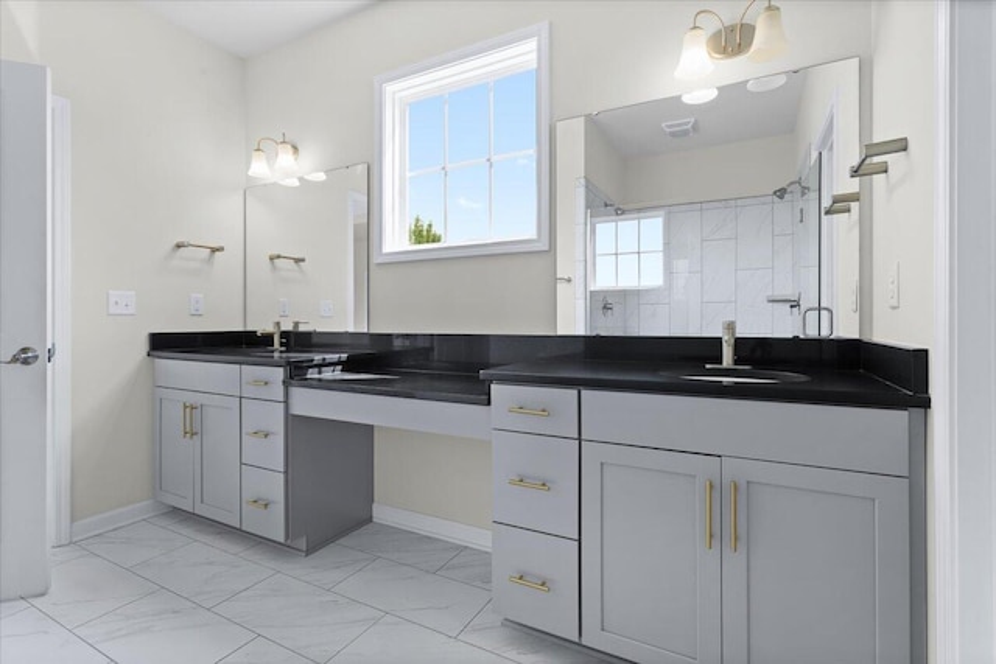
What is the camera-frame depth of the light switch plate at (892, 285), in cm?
137.6
